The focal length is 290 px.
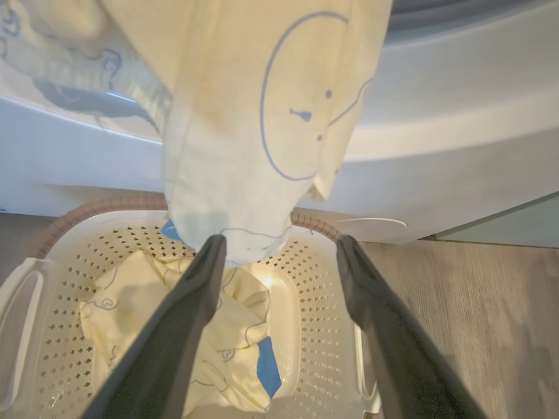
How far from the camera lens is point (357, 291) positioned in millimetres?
83

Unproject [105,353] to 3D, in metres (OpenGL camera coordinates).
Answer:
(-0.175, -0.145, -0.286)

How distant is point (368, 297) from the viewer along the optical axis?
7.8cm

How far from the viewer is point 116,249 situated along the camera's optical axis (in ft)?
0.998

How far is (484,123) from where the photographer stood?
6.65 inches

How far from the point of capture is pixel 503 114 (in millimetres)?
164

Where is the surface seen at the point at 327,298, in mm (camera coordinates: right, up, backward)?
(50, -93, -296)

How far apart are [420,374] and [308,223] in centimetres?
22.9

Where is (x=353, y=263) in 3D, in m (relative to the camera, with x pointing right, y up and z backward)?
(0.023, -0.017, -0.089)

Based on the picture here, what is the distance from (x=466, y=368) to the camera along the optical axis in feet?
1.554

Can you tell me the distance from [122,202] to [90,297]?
0.376 feet

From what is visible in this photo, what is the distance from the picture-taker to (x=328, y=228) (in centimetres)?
27.9

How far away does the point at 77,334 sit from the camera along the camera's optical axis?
0.276m

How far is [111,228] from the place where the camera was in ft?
0.907
